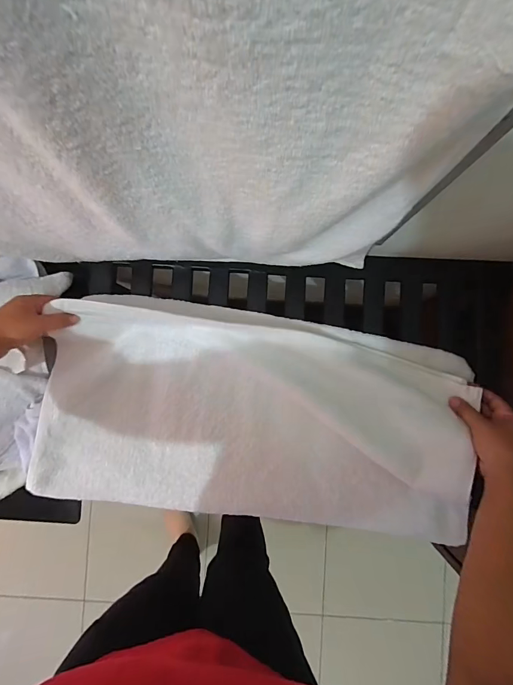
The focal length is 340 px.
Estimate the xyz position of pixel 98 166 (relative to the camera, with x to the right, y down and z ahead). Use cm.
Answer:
(-10.8, -12.1, 23.5)

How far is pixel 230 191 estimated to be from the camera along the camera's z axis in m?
0.285

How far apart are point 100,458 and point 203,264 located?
34.1 cm

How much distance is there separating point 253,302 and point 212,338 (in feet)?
0.304

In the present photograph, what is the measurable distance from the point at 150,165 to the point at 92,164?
39 millimetres

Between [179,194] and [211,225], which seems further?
[211,225]

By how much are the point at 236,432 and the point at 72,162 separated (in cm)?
41.8

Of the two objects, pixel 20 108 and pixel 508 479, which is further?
pixel 508 479

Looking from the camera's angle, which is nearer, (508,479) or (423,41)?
(423,41)

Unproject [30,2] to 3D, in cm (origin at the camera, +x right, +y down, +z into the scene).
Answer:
(-8.8, -13.2, 13.4)

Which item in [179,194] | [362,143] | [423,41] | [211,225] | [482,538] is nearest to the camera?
[423,41]

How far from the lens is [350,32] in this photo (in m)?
0.139

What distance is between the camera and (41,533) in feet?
4.306

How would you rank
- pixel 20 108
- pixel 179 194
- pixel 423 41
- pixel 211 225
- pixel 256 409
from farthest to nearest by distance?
pixel 256 409
pixel 211 225
pixel 179 194
pixel 20 108
pixel 423 41

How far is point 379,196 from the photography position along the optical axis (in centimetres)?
29.8

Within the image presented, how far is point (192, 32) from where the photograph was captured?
140 millimetres

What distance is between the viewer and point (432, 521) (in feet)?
1.670

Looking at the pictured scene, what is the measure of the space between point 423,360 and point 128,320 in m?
0.466

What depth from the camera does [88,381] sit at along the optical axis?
52.4cm

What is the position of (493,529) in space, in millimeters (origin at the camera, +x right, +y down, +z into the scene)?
(277, 217, 401)

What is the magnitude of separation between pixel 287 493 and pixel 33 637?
4.452 feet

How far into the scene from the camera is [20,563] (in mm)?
1254

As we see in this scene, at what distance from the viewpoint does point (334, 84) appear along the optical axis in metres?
0.165
